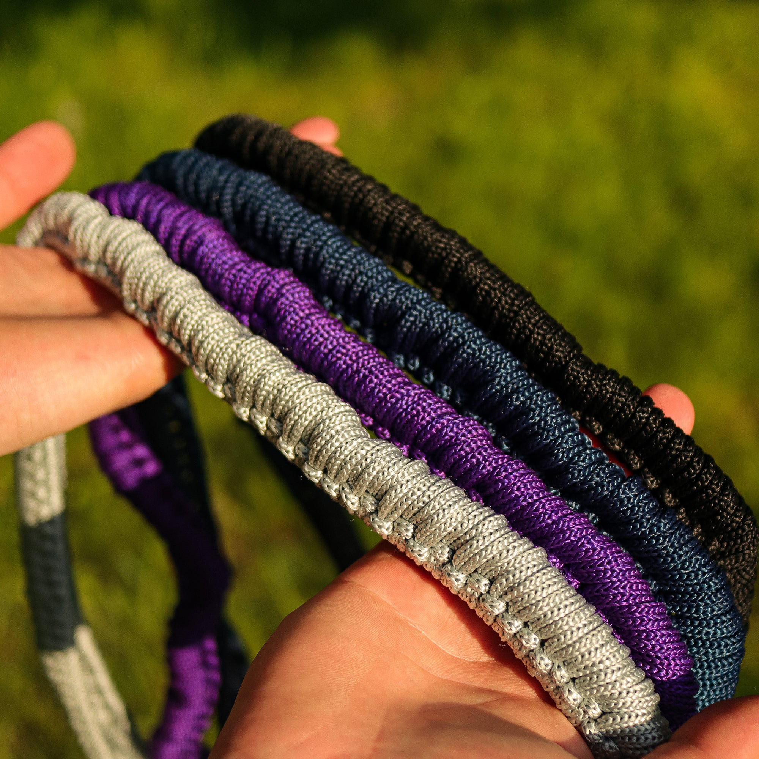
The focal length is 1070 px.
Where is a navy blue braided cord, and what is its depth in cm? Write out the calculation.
Pixel: (476, 395)
Edges: (193, 149), (740, 627)
Apparent size = √((740 − 193)² + (627 − 149)²) = 726 px
Real size ≈ 21.0 cm
Distance from the camera = focal length × real size / apparent size = 1070 × 21.0 / 726 = 31.0 cm
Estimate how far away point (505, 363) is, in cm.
30.6
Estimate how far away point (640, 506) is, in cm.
29.4
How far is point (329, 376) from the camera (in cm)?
31.3
